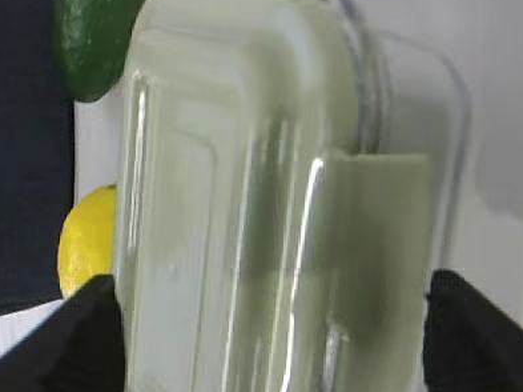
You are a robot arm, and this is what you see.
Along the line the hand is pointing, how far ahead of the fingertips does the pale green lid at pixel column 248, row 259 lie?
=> Roughly 0.7 centimeters
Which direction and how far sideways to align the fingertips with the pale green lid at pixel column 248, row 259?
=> Left by 0.4 centimeters
